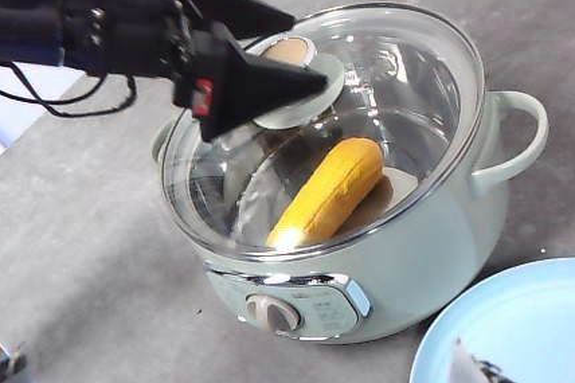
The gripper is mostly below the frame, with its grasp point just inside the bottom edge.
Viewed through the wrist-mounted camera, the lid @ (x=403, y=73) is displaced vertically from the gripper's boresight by 0.032 metres up.
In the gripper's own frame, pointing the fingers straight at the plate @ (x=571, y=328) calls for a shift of 0.220 metres right and 0.123 metres down.
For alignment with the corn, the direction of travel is right.
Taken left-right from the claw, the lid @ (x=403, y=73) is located 0.124 metres right.
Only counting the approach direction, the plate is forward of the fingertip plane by 0.248 metres.
